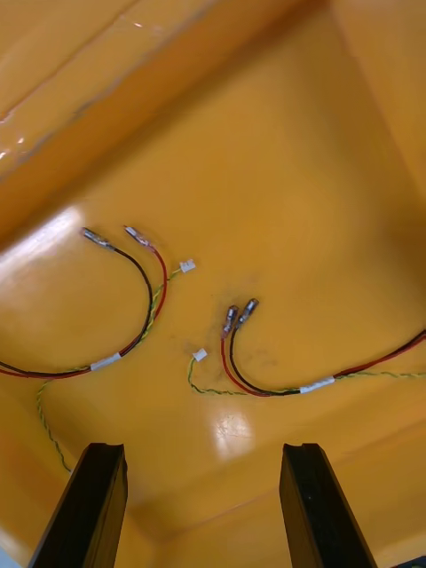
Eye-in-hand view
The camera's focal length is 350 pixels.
**Question:** What depth would a depth sensor at the camera report for the point at [160, 399]?
**Answer:** About 25.0 cm.

**Question:** Find the depth of the point at [332, 129].
**Answer:** About 19.1 cm.

**Question:** Tell me the distance from the viewpoint to the point at [172, 252].
**Answer:** About 21.5 cm.

**Question:** How far off is the point at [237, 295] from whoever took this picture?
**Answer:** About 22.3 cm.

**Question:** Camera-to-point at [233, 556] range?
**Answer:** About 25.8 cm.

